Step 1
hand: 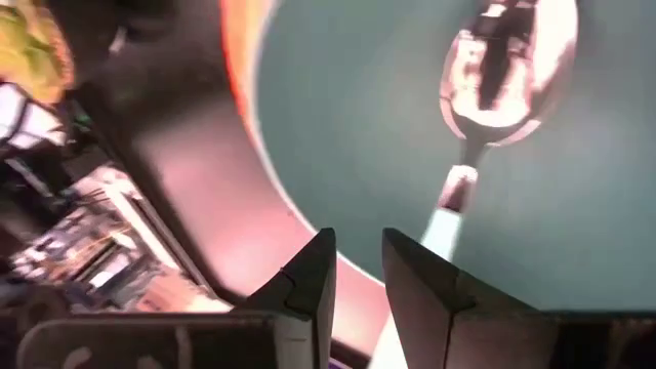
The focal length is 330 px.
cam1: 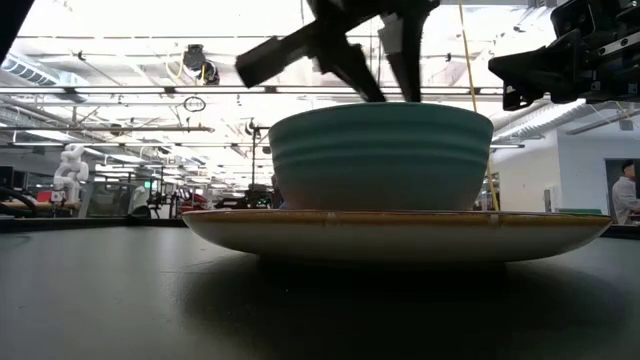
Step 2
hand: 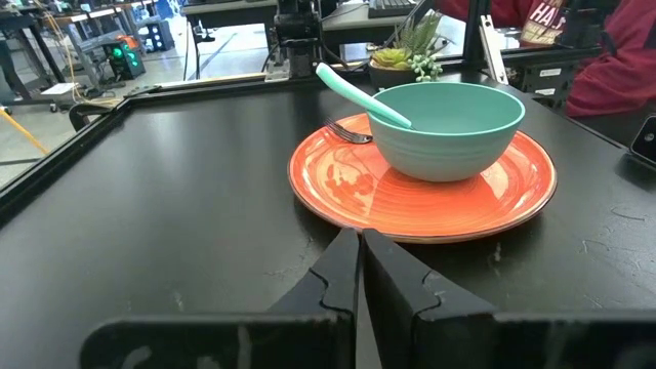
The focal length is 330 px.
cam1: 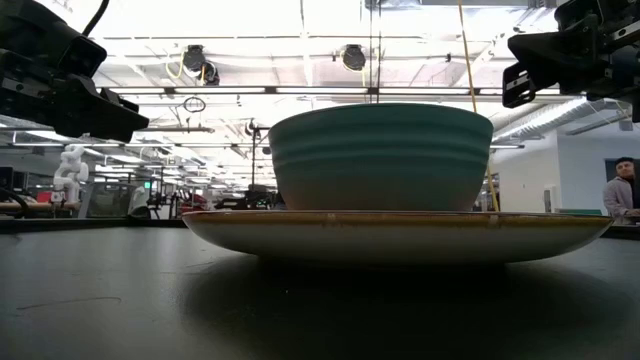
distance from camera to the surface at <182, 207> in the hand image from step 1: 43 cm.
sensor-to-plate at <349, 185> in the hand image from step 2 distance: 35 cm.
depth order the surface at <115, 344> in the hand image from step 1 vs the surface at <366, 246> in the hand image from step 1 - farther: The surface at <366, 246> in the hand image from step 1.
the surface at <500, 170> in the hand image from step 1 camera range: 16 cm.
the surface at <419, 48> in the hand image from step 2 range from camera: 55 cm.
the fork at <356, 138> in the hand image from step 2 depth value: 42 cm.
